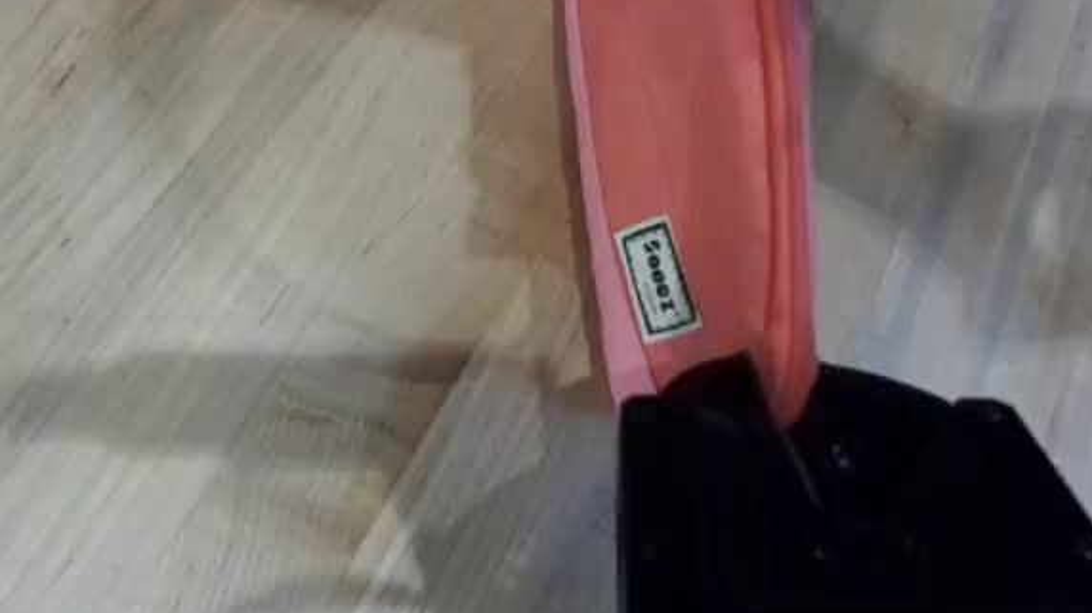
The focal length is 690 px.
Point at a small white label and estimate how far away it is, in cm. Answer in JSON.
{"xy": [669, 317], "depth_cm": 19.9}
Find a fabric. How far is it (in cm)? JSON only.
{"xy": [690, 31], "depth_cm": 19.0}
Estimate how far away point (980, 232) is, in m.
0.33
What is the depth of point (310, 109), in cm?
23.0
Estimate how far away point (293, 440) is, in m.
0.21
